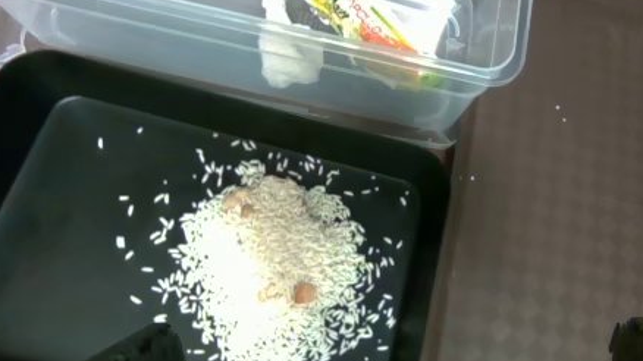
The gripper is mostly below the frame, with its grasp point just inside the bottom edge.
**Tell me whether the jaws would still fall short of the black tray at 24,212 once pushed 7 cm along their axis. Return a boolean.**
True

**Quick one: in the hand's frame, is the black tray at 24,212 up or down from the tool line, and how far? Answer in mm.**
71 mm down.

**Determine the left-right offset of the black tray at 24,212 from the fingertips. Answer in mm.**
221 mm left.

